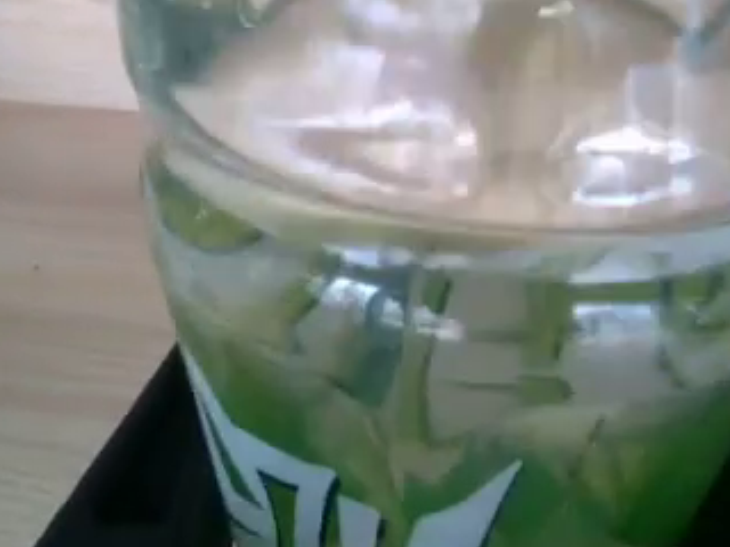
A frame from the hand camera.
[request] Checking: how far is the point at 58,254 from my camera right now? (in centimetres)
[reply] Roughly 33.2 cm.
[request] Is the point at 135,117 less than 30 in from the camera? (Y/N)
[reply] Y
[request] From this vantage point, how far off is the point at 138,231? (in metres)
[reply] The depth is 0.346 m.
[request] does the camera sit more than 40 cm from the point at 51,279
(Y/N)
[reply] N
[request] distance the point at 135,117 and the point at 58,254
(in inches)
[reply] They're about 6.1 in apart.
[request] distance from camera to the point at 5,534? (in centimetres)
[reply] The point at 5,534 sits about 20.6 cm away.
